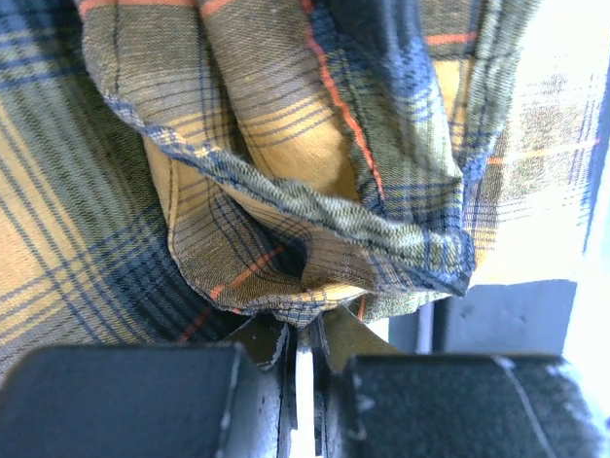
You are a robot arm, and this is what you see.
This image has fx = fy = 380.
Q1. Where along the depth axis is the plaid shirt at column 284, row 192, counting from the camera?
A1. 8 cm

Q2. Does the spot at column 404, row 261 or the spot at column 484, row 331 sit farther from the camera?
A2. the spot at column 484, row 331

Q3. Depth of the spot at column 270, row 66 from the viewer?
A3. 8 cm

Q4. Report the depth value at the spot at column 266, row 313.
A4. 10 cm

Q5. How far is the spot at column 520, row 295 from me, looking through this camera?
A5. 22 cm

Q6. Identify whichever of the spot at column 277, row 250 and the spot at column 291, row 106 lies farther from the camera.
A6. the spot at column 277, row 250

